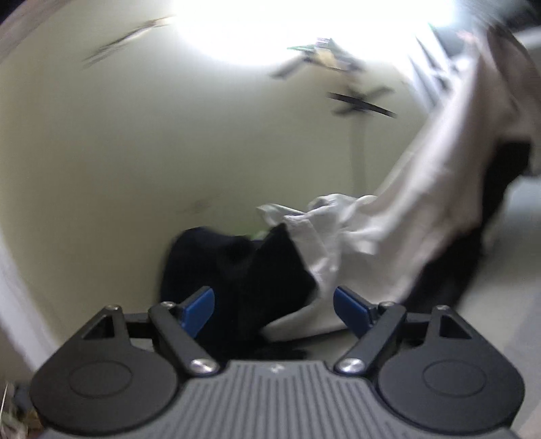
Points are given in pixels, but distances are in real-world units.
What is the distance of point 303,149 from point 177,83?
15.93 inches

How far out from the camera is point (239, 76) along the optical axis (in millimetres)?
612

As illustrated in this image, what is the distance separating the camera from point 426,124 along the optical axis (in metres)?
0.813

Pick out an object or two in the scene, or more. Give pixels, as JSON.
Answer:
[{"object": "black garment", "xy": [237, 267]}, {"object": "white garment", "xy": [440, 189]}]

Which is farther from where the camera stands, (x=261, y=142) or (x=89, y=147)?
(x=261, y=142)

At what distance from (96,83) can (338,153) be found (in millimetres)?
745

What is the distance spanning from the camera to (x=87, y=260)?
516 millimetres

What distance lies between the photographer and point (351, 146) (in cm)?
76.9

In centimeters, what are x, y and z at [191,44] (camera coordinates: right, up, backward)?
(-23.1, 53.3, -54.1)

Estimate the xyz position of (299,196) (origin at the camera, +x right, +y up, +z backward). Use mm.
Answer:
(73, 105, -719)

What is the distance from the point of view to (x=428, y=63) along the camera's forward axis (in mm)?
560

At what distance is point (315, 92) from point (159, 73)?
1.535ft

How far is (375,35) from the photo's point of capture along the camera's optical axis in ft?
2.031

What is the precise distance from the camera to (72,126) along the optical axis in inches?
17.99

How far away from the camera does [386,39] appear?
0.605 m

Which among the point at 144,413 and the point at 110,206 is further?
the point at 110,206

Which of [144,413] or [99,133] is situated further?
[99,133]

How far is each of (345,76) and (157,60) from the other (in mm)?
595
